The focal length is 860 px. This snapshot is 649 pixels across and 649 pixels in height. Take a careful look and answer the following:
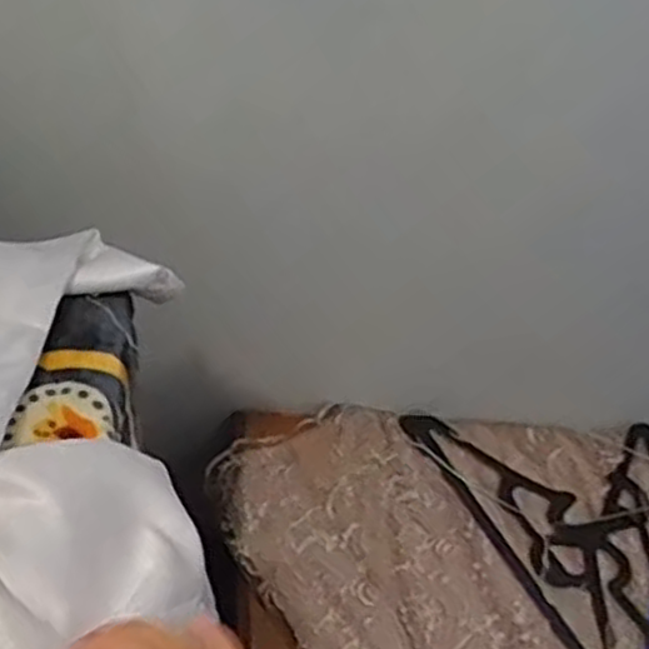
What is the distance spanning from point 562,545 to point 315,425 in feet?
1.076

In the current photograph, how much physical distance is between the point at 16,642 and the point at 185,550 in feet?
0.428

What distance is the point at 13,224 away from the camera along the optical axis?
83.0 cm

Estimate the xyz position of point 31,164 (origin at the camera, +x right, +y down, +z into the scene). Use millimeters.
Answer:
(-285, -156, 806)

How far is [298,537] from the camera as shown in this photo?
1041 mm

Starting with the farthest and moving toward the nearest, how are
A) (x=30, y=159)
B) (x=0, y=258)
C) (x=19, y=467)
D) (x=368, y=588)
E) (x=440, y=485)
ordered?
(x=440, y=485) → (x=368, y=588) → (x=30, y=159) → (x=0, y=258) → (x=19, y=467)

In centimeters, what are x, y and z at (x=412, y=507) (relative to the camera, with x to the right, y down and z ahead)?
(10.2, 22.3, 110.4)

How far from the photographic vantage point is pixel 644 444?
48.85 inches

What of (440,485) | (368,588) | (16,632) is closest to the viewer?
(16,632)

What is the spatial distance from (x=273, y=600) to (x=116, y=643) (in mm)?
601

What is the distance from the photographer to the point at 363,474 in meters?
1.115

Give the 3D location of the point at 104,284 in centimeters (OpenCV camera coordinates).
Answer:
(-16.2, -2.9, 61.9)

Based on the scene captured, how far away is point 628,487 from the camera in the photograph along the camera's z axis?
3.979ft

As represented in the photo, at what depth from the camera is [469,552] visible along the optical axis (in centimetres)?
108.3

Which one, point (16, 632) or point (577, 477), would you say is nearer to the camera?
point (16, 632)

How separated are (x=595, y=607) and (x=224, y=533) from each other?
0.440m

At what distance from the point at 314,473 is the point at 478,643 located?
262mm

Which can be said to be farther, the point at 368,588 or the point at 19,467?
the point at 368,588

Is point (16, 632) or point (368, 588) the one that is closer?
point (16, 632)

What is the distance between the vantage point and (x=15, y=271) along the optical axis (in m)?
0.607

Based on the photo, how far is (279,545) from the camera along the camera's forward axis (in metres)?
1.029

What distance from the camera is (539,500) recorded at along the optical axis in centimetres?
114.9

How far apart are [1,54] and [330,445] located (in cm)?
62.7
